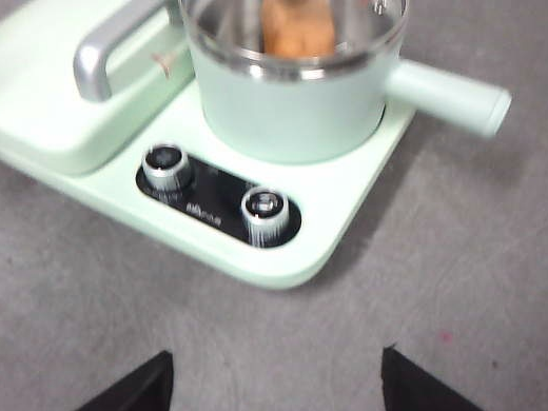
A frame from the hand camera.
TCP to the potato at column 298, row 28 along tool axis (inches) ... 10
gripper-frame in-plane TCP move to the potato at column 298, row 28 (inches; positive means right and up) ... [1, 4]
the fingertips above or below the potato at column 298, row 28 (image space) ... below
